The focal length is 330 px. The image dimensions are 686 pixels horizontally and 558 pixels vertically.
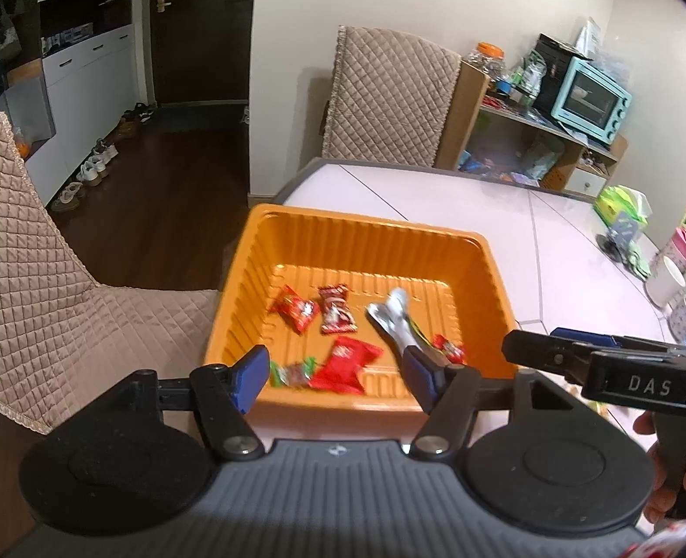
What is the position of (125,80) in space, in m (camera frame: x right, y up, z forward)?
(-1.753, 1.595, 1.825)

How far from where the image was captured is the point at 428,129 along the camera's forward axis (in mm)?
1092

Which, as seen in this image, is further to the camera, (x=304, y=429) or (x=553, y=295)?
(x=553, y=295)

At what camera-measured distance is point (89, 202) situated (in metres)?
1.45

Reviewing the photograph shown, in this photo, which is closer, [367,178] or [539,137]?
[367,178]

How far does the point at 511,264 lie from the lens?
0.46 m

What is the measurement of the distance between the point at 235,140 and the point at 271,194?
78.1cm

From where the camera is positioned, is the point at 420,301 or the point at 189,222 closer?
the point at 420,301

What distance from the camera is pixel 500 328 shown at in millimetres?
298

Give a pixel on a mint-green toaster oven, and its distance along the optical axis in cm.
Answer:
(591, 100), 94.6 cm

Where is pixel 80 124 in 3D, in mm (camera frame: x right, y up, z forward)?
(-1714, 999, 1425)

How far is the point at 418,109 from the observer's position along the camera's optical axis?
1041mm

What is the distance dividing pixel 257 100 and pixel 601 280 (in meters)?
1.34

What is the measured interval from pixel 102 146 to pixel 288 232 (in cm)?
222.9

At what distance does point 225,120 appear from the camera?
220.3 centimetres

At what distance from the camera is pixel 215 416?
0.07m

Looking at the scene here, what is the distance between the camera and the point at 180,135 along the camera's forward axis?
2.02 metres

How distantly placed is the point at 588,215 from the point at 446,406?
2.761ft
